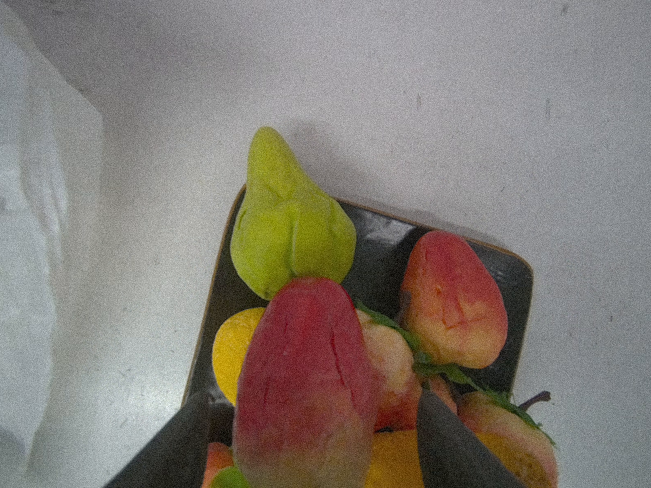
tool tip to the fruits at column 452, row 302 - 3.9 inches
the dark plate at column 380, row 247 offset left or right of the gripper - right by 2.2 inches
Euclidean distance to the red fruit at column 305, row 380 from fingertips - 0.5 inches
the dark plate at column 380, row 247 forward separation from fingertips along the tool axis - 4.0 inches
